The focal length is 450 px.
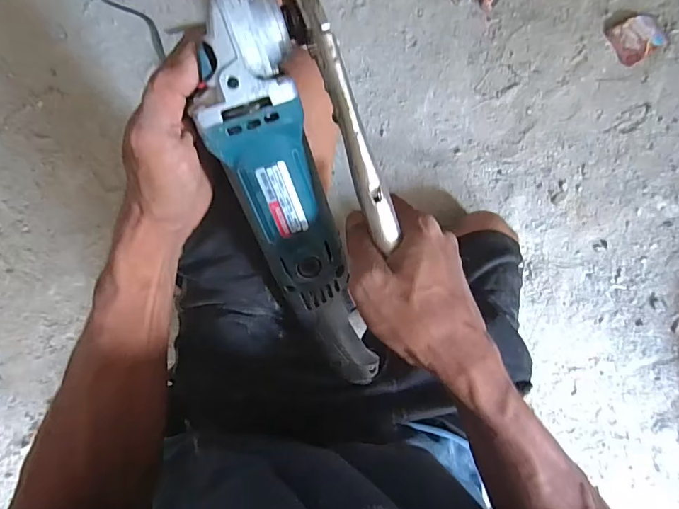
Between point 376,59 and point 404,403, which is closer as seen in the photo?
point 404,403

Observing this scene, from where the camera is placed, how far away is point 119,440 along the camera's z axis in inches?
11.56

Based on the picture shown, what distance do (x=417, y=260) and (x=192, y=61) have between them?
0.559 feet

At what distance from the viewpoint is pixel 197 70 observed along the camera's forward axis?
25.7cm

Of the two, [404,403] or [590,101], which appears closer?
[404,403]

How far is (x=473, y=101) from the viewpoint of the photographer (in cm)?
75.6

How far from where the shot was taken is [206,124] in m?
0.262

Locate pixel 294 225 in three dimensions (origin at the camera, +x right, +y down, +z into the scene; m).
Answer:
(-0.030, -0.020, 0.305)

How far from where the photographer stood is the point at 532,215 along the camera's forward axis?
74.8cm

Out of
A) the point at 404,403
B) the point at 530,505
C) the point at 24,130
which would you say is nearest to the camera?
the point at 530,505

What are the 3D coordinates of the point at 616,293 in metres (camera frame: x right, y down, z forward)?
(0.480, 0.067, 0.753)

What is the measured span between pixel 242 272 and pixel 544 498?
0.257 m

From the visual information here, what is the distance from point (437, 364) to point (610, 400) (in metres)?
0.655

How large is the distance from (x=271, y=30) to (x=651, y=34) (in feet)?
2.702

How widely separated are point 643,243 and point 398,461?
2.176 feet

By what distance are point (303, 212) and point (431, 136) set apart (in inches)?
20.30

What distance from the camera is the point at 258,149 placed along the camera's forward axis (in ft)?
0.903

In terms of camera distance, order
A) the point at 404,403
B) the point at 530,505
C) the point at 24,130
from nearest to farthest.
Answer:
the point at 530,505 < the point at 404,403 < the point at 24,130

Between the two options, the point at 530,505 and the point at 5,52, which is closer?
the point at 530,505

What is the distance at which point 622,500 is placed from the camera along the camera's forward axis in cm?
72.9

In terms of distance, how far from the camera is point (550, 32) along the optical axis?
761 mm

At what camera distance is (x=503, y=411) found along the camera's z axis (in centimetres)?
25.6

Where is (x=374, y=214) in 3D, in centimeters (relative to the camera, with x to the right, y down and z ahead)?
(2.3, -2.5, 27.7)
